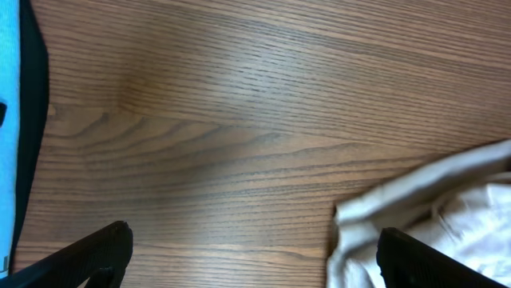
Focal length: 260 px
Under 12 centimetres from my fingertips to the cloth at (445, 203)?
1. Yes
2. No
2. No
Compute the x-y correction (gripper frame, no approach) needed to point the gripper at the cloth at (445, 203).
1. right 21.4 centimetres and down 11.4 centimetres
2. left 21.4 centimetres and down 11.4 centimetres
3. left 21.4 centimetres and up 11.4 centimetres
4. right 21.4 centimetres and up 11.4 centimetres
1. right 21.4 centimetres and down 11.4 centimetres
